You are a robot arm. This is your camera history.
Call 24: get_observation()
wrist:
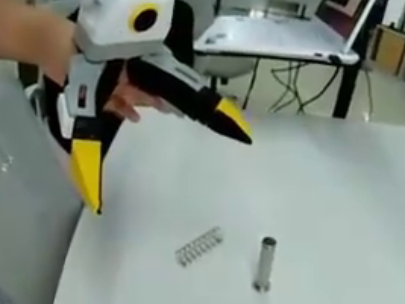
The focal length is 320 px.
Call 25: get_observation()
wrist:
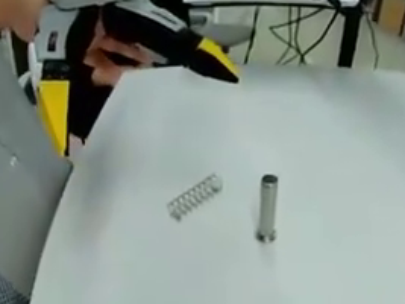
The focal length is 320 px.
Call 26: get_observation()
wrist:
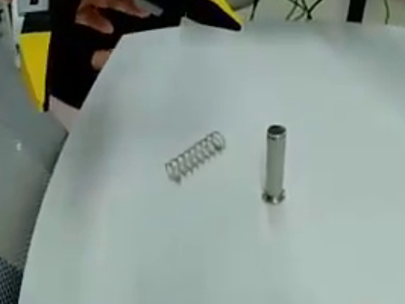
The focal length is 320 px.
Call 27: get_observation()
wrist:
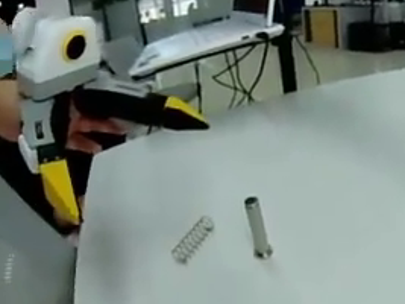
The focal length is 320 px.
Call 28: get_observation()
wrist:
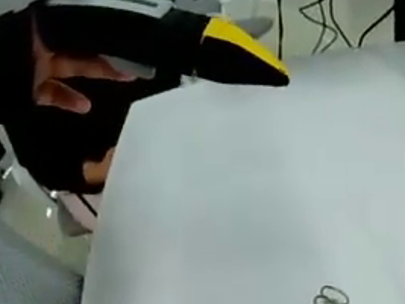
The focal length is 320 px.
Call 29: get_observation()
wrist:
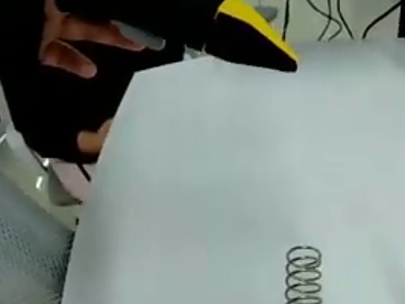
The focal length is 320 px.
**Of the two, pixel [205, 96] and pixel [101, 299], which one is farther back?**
Pixel [205, 96] is deeper.

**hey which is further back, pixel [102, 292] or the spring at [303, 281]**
Pixel [102, 292] is further.

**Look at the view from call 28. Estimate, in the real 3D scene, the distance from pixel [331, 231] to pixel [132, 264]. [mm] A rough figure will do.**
Somewhere around 128 millimetres.

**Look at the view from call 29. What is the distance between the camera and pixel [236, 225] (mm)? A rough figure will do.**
I'd say 187 millimetres.

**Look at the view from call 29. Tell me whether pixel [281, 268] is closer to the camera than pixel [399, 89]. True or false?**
true

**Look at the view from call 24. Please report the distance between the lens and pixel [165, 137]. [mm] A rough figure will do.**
Somewhere near 510 millimetres.

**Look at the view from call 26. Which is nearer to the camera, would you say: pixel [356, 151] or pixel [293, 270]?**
Pretty sure it's pixel [293, 270].

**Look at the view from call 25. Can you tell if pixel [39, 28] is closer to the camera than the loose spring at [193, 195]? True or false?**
true

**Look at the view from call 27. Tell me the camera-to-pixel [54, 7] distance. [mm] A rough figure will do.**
About 4872 millimetres from the camera.

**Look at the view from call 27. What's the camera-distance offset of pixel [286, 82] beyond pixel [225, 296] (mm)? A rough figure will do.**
It's 519 millimetres deeper.

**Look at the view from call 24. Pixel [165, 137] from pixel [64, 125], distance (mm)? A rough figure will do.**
Roughly 291 millimetres in a straight line.

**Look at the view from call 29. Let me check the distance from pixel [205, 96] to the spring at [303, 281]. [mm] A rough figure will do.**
About 231 millimetres.

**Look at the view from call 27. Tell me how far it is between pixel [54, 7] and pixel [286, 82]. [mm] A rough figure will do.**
~5614 millimetres

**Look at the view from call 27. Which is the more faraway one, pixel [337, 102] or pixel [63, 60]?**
Pixel [337, 102] is further away.

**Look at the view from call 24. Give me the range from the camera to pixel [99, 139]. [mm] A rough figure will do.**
Roughly 214 millimetres.

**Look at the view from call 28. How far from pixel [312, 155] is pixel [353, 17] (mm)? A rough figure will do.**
I get 3260 millimetres.

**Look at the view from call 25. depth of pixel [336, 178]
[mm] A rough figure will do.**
The camera is 295 millimetres from pixel [336, 178].

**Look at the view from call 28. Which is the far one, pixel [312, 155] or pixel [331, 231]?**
Pixel [312, 155] is further.

